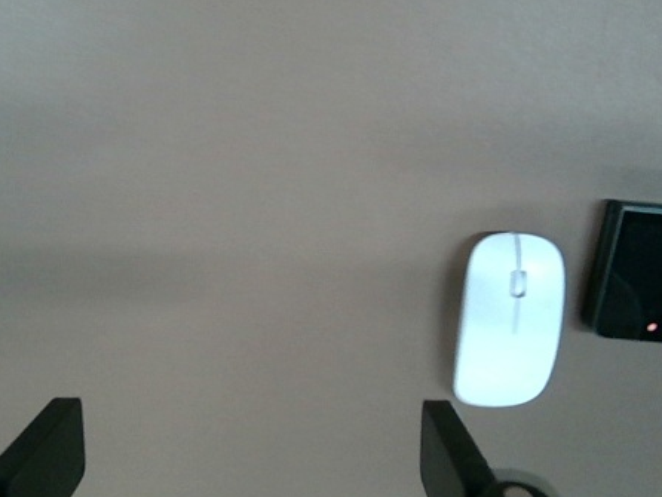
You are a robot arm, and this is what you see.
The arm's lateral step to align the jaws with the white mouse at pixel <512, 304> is 14.0cm right.
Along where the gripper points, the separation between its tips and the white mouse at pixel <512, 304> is 16.8cm.
